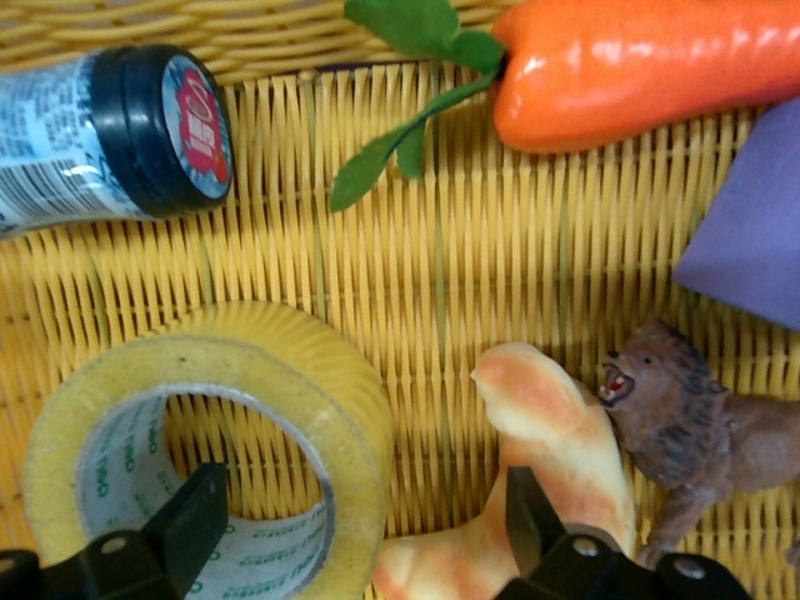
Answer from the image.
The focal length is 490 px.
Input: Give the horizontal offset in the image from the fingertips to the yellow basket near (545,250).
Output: Close to 62 mm to the right.
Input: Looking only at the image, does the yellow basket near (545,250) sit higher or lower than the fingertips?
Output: In the image, the yellow basket near (545,250) appears higher than the fingertips.
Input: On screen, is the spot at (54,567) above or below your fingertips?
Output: The spot at (54,567) appears below the fingertips in the image.
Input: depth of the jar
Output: Its depth is about 124 mm.
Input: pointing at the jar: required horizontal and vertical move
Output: 64 mm to the left and 107 mm up to line up with the jar.
